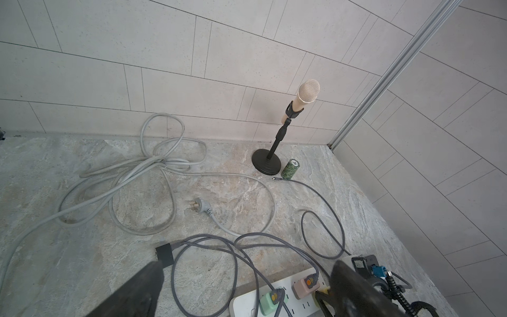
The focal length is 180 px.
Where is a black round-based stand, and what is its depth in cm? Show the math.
Pixel: (268, 166)
Opposite edges: (253, 154), (279, 170)
Size in the image = sqrt((279 - 253)^2 + (170 - 154)^2) = 31 px
True size ≈ 10.8 cm
Distance = focal length * true size / size in the image = 180 * 10.8 / 31 = 62.7 cm
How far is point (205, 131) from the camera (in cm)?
64.5
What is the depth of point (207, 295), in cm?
34.5
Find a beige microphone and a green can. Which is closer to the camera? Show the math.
Beige microphone: at (309, 89), depth ≈ 41.1 cm
Green can: at (291, 167), depth ≈ 59.3 cm
Compare the depths: 41.1 < 59.3
Closer to the camera: beige microphone
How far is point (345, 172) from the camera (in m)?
0.766
